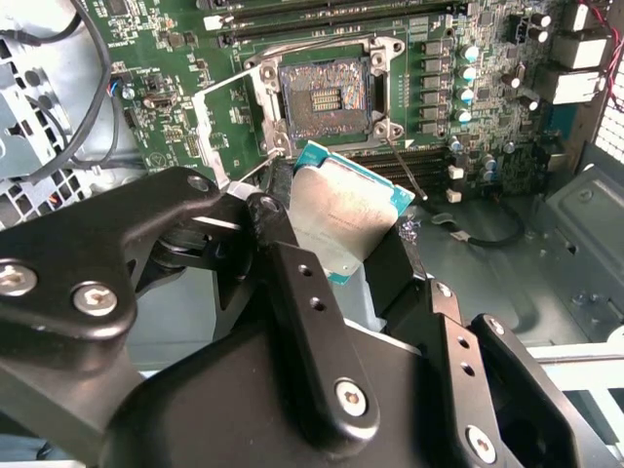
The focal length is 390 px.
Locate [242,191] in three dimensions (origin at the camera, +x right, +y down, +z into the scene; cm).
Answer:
(-2.2, -1.3, 12.5)

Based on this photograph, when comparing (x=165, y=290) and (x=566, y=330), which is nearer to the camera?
(x=566, y=330)

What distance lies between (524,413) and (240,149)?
0.800ft

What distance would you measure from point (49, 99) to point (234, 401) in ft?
0.979

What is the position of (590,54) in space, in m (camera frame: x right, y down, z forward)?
(0.159, -0.101, 0.217)

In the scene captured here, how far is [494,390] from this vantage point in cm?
9.9

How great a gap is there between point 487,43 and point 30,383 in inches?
10.92

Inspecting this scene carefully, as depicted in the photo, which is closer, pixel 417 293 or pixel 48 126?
pixel 417 293

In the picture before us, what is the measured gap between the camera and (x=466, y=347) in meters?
0.094

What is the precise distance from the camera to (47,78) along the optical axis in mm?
266

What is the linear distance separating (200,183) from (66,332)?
0.058 m

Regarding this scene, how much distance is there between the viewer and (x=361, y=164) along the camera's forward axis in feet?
0.943

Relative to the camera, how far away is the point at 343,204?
0.452ft

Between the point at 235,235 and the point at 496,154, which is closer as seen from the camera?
the point at 235,235

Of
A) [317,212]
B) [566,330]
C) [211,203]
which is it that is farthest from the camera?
[566,330]

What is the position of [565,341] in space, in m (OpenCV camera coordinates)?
(0.130, 0.056, 0.194)

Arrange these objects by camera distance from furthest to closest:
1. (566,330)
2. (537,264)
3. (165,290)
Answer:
(165,290)
(537,264)
(566,330)

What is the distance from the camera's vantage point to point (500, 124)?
0.269 m

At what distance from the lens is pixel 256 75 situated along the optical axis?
242mm

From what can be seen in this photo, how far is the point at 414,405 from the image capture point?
3.04 inches

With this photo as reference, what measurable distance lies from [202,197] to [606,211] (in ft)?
0.727

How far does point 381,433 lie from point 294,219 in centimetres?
8.7

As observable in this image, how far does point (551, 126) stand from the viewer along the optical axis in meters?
0.267
